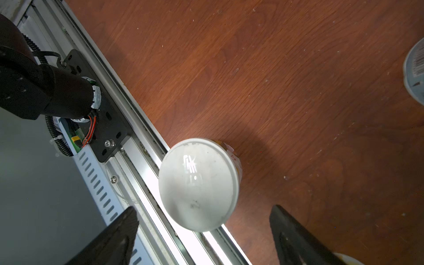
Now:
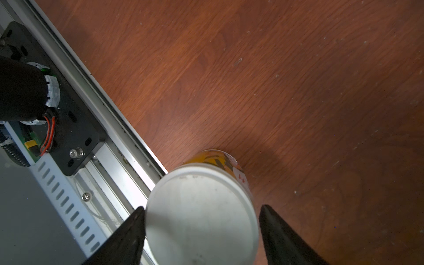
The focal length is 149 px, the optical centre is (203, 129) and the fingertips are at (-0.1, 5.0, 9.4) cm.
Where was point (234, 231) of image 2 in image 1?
[220, 182]
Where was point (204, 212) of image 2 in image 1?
[199, 168]
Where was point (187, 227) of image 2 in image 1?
[187, 180]
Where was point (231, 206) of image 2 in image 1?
[218, 164]
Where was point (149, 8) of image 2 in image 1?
[169, 35]
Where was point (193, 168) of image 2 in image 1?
[193, 139]
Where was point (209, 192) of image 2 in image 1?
[203, 154]
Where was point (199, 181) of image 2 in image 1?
[196, 146]
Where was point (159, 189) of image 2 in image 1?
[169, 154]
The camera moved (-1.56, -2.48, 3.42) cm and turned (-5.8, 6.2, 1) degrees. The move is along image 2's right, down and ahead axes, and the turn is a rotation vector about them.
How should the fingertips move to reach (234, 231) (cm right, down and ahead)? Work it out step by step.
In image 1: (220, 182)
Lens distortion: small
With the camera's turn undone = (220, 182) rotated by (5.8, -6.2, -1) degrees = (204, 165)
Parallax in y = 165 - 231 = -66 px
Pixels from centre = 165 - 129 = 36 px
Depth = (focal length × move down - pixels from centre × move ahead) / parallax = (149 × (-2.48) - 36 × 3.42) / (-66) = (-369.52 - 123.12) / (-66) = -492.64 / (-66) = 7.5 cm
Right of the camera ≈ 1.6 cm
Down from the camera ≈ 4.8 cm
From the fingertips = (right, down, depth) - fingertips = (1.6, 4.8, 7.5) - (-0.1, 5.0, 9.4) = (1.7, -0.2, -1.9) cm
Between the fingers? maybe
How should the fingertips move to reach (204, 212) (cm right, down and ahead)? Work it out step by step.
In image 1: (199, 168)
Lens distortion: small
With the camera's turn undone = (199, 168) rotated by (5.8, -6.2, -1) degrees = (184, 153)
Parallax in y = 153 - 212 = -59 px
Pixels from centre = 153 - 129 = 24 px
Depth = (focal length × move down - pixels from centre × move ahead) / parallax = (149 × (-2.48) - 24 × 3.42) / (-59) = (-369.52 - 82.08) / (-59) = -451.6 / (-59) = 7.7 cm
Right of the camera ≈ 0.1 cm
Down from the camera ≈ 4.0 cm
From the fingertips = (right, down, depth) - fingertips = (0.1, 4.0, 7.7) - (-0.1, 5.0, 9.4) = (0.2, -1.0, -1.7) cm
Between the fingers? maybe
